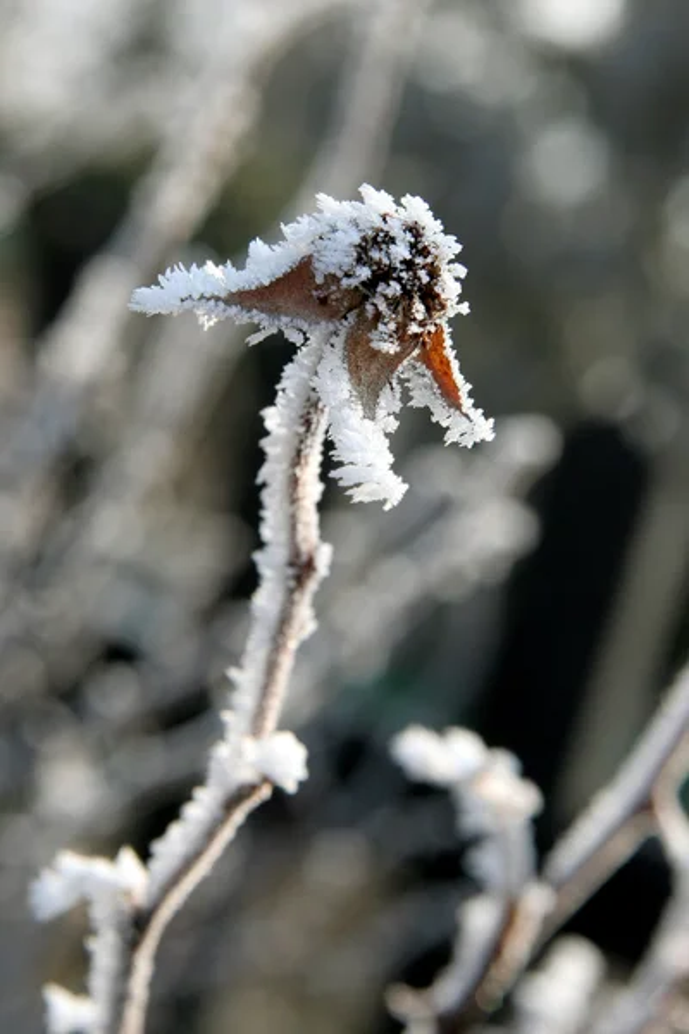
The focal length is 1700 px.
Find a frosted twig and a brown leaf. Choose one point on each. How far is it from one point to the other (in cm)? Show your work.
Frosted twig: pixel (345, 388), depth ≈ 13.0 cm
Brown leaf: pixel (298, 297), depth ≈ 13.1 cm
Offset across the image ≈ 0.8 cm
Depth offset = 13.1 − 13.0 = 0.1 cm
Straight-line distance = √(offset across the image² + depth offset²) = √(0.8² + 0.1²) = 0.8 cm
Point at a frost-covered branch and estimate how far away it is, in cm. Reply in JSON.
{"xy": [490, 862], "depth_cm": 19.5}
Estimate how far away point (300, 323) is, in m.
0.132
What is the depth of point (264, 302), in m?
0.131
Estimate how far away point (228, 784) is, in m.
0.149
